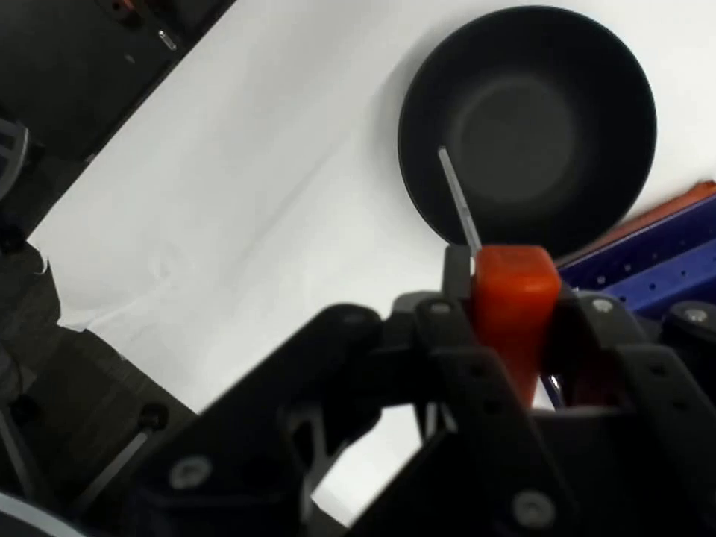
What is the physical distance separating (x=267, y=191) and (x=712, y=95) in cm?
37.6

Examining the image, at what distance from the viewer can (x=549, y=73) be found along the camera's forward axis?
0.42m

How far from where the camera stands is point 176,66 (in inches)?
19.23

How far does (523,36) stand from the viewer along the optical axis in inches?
15.66

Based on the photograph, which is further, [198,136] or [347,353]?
[198,136]

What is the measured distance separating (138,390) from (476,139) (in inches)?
54.97

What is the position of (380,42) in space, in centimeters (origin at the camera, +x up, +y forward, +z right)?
(18.8, 45.6, 1.9)

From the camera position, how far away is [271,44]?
46.1 centimetres

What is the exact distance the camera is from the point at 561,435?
89 mm

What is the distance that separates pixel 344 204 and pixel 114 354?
4.259 feet

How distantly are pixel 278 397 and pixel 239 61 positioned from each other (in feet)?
1.39

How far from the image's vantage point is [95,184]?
1.647 ft

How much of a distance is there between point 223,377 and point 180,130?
0.746 feet

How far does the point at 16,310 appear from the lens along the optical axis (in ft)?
5.21

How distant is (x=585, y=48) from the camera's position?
1.288ft

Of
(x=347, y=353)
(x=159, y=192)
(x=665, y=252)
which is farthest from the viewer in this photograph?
(x=159, y=192)

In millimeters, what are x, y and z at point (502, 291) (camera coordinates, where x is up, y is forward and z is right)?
(-6, 133, 36)

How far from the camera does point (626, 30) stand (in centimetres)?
42.3

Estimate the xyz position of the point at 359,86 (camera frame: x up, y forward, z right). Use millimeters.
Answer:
(154, 464, 2)

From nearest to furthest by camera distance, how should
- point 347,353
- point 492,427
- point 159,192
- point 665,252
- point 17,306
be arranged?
point 492,427, point 347,353, point 665,252, point 159,192, point 17,306

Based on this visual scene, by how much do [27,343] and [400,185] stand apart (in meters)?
1.50

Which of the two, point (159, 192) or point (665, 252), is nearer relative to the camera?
point (665, 252)

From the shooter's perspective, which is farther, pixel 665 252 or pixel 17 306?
pixel 17 306
